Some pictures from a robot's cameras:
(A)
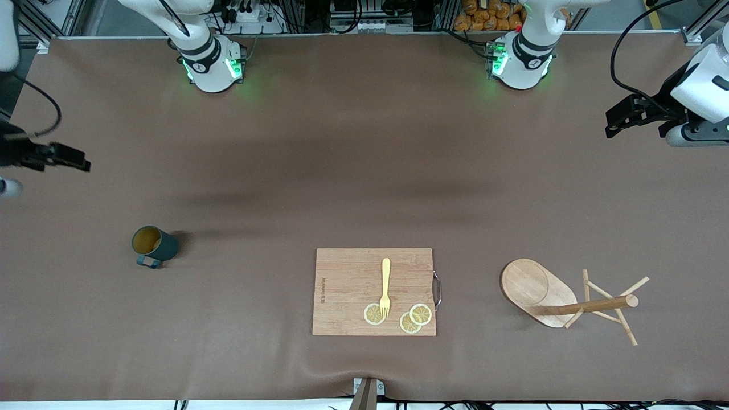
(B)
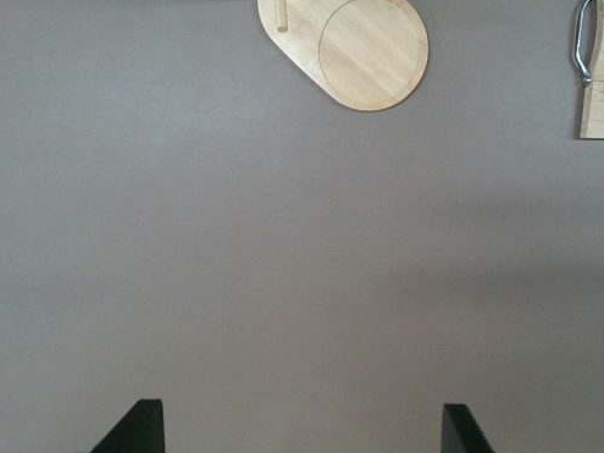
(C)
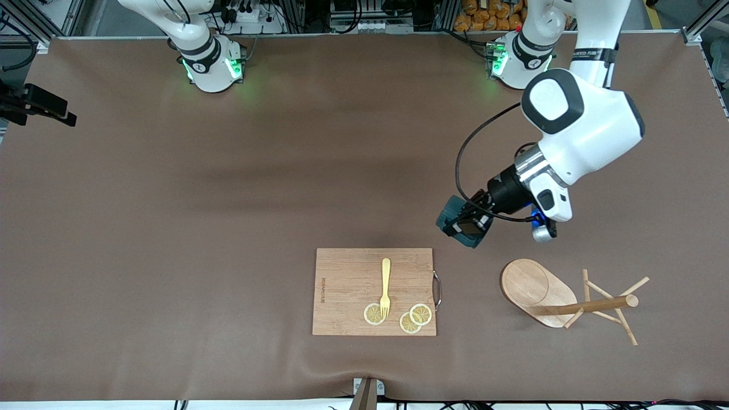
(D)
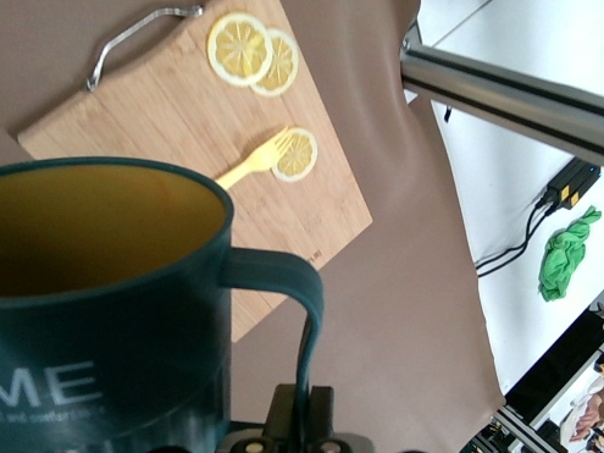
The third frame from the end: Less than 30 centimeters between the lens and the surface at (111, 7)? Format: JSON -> {"estimate": false}
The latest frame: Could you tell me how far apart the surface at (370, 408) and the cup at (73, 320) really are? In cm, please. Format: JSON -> {"estimate_cm": 90.0}
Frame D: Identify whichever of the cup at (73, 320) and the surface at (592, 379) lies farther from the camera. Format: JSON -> {"estimate": "surface at (592, 379)"}
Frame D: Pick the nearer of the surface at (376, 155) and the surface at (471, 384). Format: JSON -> {"estimate": "surface at (376, 155)"}
